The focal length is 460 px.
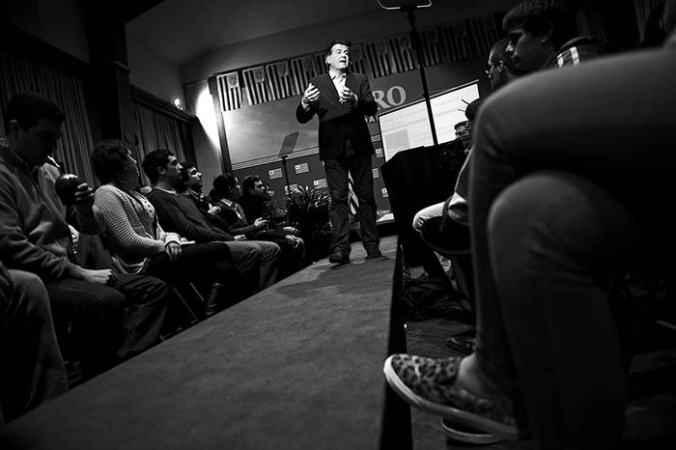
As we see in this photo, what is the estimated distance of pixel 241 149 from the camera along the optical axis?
786 centimetres

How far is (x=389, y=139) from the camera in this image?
5340mm

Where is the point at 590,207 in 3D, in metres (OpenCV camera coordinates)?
(0.25, -0.02, 0.47)

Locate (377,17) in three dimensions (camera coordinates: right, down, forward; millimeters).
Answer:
(652, -3456, 7742)

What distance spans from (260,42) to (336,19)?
1.36m

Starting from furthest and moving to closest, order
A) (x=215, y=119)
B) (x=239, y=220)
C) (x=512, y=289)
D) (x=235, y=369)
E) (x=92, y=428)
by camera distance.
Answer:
(x=215, y=119) → (x=239, y=220) → (x=235, y=369) → (x=92, y=428) → (x=512, y=289)

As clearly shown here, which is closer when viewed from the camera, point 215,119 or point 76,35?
point 76,35

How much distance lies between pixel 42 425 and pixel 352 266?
6.68ft

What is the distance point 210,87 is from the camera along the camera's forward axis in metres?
7.96

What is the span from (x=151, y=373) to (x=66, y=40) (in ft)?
17.1

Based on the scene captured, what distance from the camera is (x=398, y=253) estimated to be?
9.54 feet

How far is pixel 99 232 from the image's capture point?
222cm

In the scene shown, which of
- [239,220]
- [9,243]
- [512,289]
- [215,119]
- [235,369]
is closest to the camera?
[512,289]

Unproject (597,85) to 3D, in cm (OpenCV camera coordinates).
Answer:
(27, -14, 47)

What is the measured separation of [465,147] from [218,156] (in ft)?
19.2

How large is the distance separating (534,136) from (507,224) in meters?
0.10

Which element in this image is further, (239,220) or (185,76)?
(185,76)

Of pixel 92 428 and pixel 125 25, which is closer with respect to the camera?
pixel 92 428

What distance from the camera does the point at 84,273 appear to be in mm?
1784

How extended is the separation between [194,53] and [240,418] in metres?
8.16

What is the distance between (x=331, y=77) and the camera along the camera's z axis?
3.05 meters

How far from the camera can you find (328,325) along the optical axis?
142cm

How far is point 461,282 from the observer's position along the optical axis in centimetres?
222
